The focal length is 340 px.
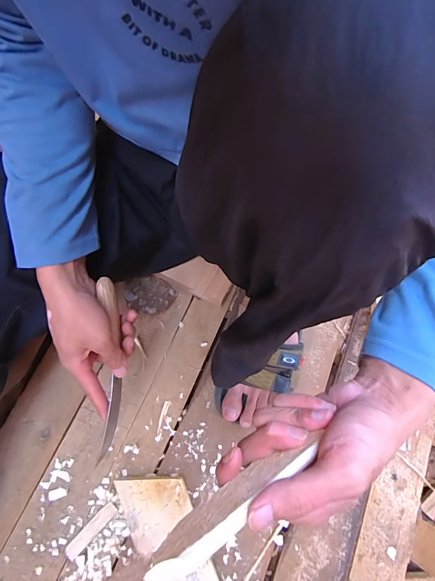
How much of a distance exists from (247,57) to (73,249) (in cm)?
29.6

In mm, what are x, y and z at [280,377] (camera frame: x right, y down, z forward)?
(91, 126, 490)

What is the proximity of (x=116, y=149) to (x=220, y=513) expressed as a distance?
0.393 m

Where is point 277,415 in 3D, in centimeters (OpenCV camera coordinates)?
(4.5, 9.3, 25.1)

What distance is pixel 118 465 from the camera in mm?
500

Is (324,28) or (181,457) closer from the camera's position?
(324,28)

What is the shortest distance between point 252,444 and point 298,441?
0.109 feet

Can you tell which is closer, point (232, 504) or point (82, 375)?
point (232, 504)

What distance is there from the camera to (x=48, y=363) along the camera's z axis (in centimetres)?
54.7

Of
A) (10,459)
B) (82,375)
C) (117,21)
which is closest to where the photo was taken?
(117,21)

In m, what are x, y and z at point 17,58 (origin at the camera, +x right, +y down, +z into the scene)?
(-0.178, -0.205, 0.300)

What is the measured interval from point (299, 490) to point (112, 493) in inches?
15.74

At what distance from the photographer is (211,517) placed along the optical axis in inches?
7.84

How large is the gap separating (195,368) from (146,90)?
15.65 inches

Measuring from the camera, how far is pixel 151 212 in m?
0.457

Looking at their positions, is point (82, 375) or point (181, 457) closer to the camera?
point (82, 375)

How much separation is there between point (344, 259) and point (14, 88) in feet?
1.112

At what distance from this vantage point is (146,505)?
464 mm

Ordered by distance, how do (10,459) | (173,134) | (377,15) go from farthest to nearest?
1. (10,459)
2. (173,134)
3. (377,15)

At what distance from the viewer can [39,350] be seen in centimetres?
55.4

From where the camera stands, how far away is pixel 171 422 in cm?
52.1

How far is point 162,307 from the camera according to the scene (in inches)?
22.27

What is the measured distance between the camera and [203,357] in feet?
1.823
